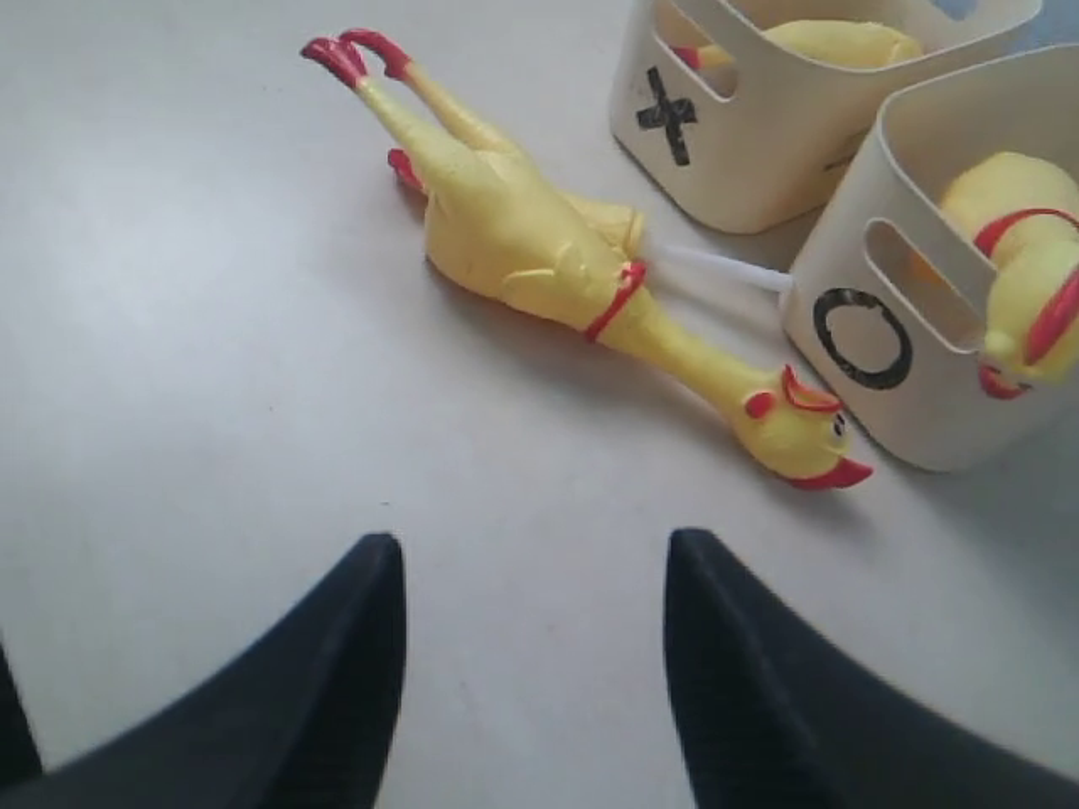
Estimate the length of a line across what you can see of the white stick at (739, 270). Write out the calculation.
Physical size ≈ 9.0 cm
Endpoints: (647, 245), (791, 285)
Size in the image = √((791 - 647)² + (285 - 245)²) = 149 px
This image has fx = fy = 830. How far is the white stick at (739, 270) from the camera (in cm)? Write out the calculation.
Distance from the camera = focal length × physical size / size in the image = 830 × 9.0 / 149 = 50.1 cm
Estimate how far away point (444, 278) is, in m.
0.50
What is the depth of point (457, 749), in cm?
35.6
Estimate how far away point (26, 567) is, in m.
0.36
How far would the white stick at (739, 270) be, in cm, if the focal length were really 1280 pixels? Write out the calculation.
Distance from the camera = focal length × physical size / size in the image = 1280 × 9.0 / 149 = 77.3 cm
